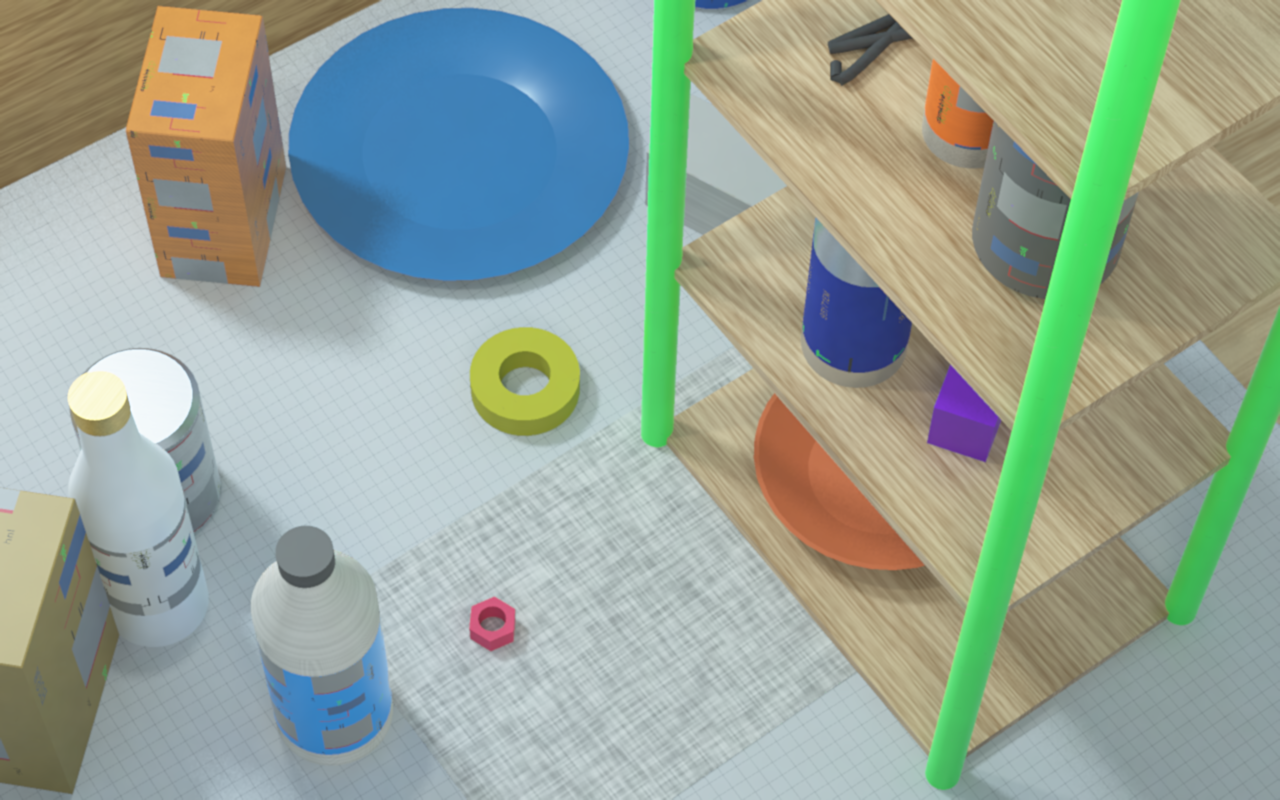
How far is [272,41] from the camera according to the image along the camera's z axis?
80.39 inches

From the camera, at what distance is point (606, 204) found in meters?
1.742

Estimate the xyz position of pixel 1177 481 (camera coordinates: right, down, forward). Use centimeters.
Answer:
(28.4, 4.3, 144.0)

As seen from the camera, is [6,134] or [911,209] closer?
[911,209]

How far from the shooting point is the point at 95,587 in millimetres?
1523

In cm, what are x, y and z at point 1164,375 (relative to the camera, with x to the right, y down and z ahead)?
(28.4, -1.3, 147.5)

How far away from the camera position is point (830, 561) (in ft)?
5.305

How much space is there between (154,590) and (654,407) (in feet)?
1.031

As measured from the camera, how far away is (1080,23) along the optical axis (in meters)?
1.136

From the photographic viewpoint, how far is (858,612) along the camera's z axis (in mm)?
1600

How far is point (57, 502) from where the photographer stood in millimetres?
1453

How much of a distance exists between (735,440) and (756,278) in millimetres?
181

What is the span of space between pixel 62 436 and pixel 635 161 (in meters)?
0.409

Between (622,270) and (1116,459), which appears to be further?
(622,270)

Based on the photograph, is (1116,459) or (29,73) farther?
(29,73)

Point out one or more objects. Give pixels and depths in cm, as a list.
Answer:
- box (207,145): 159.9 cm

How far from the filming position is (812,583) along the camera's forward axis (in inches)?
63.35

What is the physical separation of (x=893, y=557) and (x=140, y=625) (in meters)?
0.439
